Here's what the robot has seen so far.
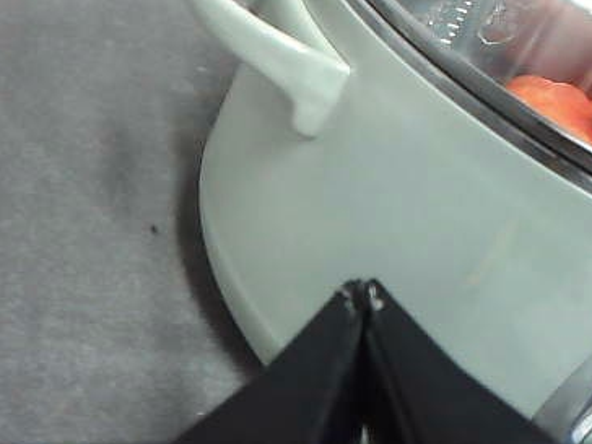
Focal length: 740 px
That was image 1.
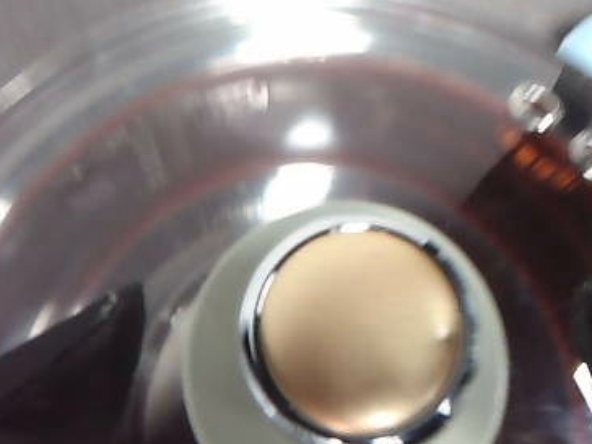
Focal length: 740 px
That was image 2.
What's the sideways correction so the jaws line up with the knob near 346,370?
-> left by 0.003 m
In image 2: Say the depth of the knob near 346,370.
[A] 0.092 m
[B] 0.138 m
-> [B]
